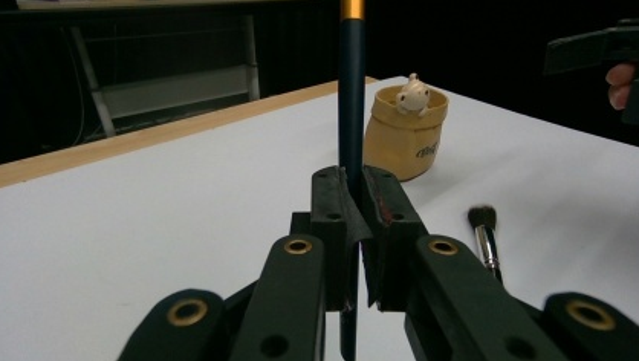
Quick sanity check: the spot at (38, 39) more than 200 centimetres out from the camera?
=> no
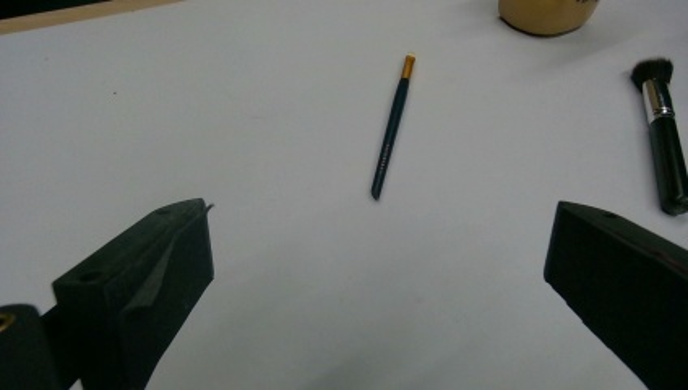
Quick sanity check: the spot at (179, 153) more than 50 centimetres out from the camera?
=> no
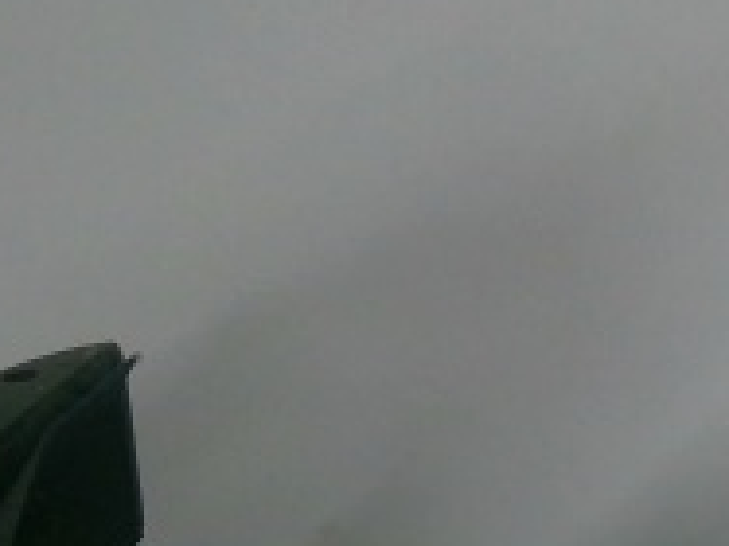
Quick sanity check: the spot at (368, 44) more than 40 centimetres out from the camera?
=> no
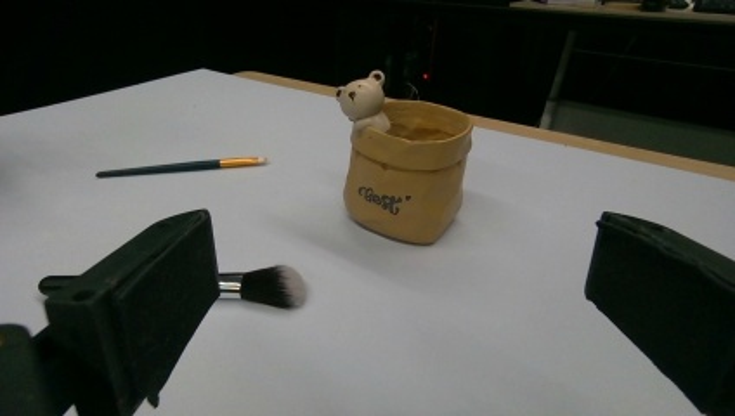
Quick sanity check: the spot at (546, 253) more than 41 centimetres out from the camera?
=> no
